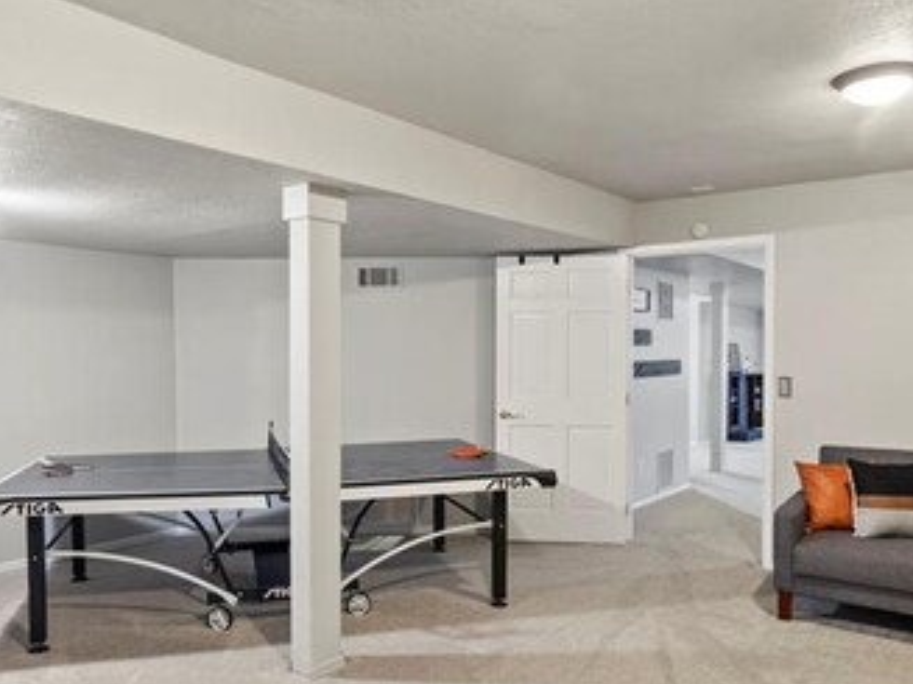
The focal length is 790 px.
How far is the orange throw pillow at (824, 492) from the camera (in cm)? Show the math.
Edge pixels: (824, 462), (824, 531)
Real size: about 36.5 cm
Size in the image = 531 - 462 = 69 px
Distance = focal length * real size / size in the image = 790 * 36.5 / 69 = 417.9 cm
